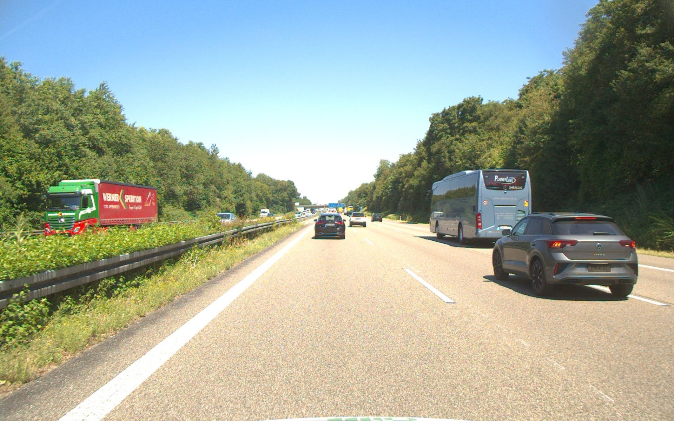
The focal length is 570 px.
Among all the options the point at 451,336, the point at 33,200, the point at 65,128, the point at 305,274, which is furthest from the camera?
the point at 65,128

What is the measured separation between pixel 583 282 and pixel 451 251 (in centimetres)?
1366

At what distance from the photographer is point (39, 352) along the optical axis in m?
6.08

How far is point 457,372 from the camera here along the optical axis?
5.55m

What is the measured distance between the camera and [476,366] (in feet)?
18.8

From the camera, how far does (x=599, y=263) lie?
895 centimetres

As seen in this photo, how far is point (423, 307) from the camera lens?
918 centimetres

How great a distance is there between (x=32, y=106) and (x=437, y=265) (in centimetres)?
5559

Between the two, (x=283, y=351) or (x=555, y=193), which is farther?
(x=555, y=193)

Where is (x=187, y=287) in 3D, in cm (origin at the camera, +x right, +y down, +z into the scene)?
(-301, 149, 1099)

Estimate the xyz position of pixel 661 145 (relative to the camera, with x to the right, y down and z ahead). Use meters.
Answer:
(17.13, -3.18, 30.44)

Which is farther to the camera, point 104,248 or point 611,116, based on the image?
point 611,116

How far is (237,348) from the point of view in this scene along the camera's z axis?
6430mm

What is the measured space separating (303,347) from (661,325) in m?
5.08

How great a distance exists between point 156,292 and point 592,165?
3490cm

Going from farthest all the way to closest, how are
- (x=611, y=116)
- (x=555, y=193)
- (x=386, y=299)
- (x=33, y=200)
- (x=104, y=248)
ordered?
(x=33, y=200)
(x=555, y=193)
(x=611, y=116)
(x=386, y=299)
(x=104, y=248)

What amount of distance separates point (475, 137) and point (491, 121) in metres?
2.87

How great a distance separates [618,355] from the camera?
6.22m

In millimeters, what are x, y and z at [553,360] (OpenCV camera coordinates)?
(2227, 1543, 5992)

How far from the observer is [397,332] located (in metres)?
7.22

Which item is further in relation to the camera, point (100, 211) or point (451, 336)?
point (100, 211)

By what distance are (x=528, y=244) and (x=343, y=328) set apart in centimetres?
566

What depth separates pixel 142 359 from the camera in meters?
5.82
